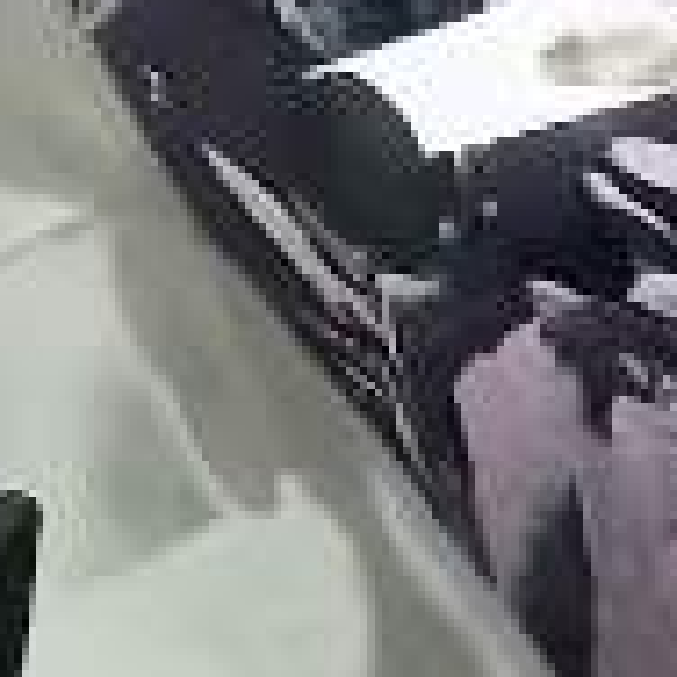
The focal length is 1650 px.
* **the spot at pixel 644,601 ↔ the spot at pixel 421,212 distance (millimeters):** 58
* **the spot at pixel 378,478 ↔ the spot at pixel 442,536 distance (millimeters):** 12
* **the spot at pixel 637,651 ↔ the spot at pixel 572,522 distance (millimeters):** 20
